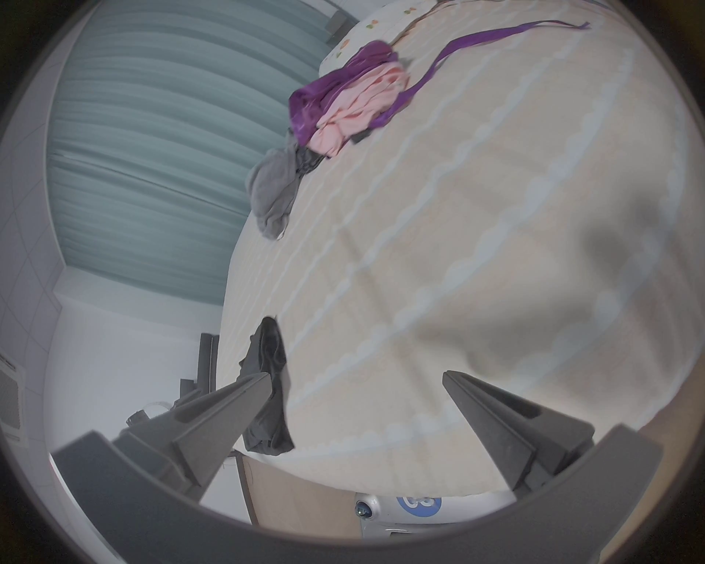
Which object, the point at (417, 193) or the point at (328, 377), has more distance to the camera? The point at (328, 377).
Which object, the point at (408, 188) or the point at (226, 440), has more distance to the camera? The point at (408, 188).
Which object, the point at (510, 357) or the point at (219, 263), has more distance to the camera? The point at (219, 263).
